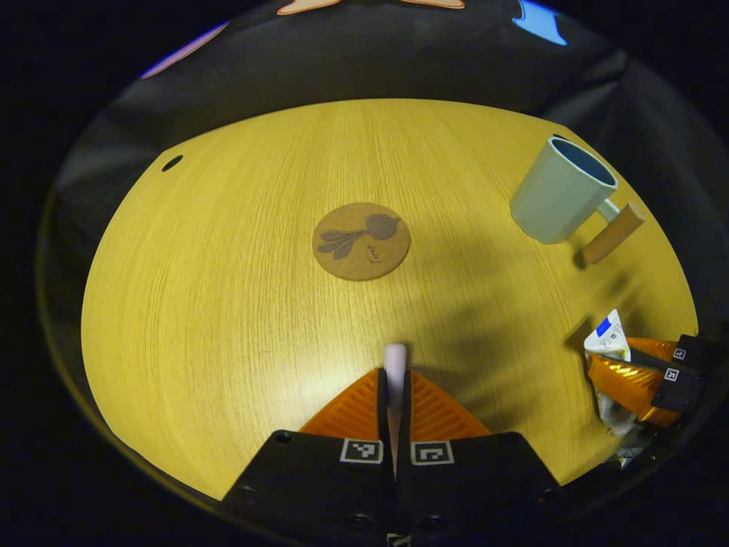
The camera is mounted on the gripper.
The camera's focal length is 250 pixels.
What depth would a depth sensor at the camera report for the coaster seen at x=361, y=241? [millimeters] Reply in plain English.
The depth is 212mm.
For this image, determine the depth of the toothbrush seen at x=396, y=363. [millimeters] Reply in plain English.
The depth is 140mm.
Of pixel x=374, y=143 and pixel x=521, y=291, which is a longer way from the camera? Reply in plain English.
It would be pixel x=374, y=143.
